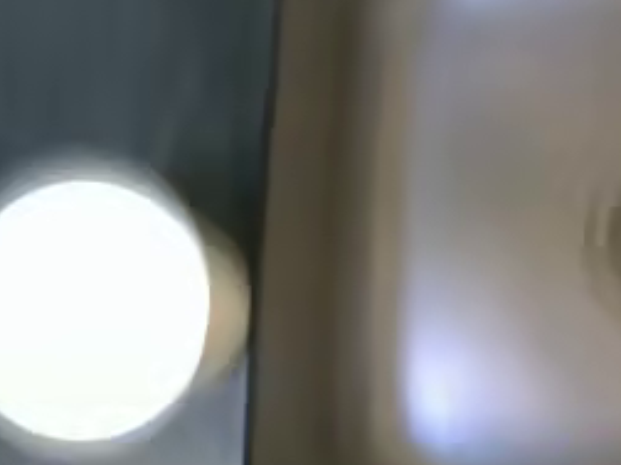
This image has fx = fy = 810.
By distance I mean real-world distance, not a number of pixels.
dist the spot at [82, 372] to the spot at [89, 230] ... 40mm
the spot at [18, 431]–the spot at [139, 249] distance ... 146mm
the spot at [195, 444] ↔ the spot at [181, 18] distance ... 174mm
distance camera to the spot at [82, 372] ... 237mm
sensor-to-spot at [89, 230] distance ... 238mm
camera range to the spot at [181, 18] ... 352mm
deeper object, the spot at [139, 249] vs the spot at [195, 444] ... the spot at [195, 444]
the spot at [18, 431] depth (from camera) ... 342mm
